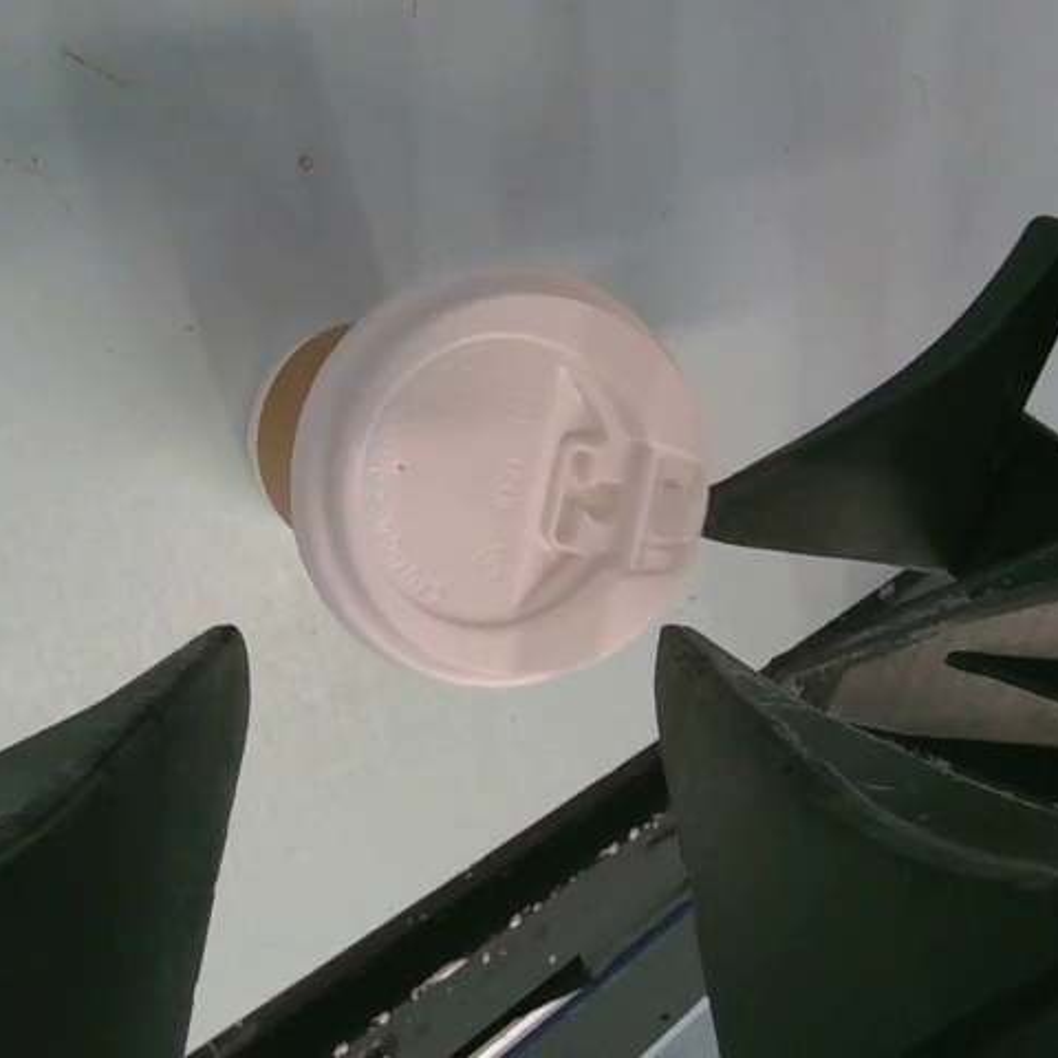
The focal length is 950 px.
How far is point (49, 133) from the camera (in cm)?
21.9
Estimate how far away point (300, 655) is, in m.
0.289
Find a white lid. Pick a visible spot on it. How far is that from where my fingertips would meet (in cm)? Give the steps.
Where the fingertips would meet: pixel (448, 645), depth ≈ 14.9 cm
White lid: pixel (503, 441), depth ≈ 18.6 cm
Ahead = object depth - fingertip depth = 18.6 - 14.9 = 3.7 cm
Right of the fingertips ≈ 1.0 cm
Down from the fingertips ≈ -3.5 cm
Straight-line distance = sqrt(ahead^2 + right^2 + down^2) = sqrt(3.7^2 + 1.0^2 + (-3.5)^2) = 5.2 cm
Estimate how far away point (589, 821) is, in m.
0.389
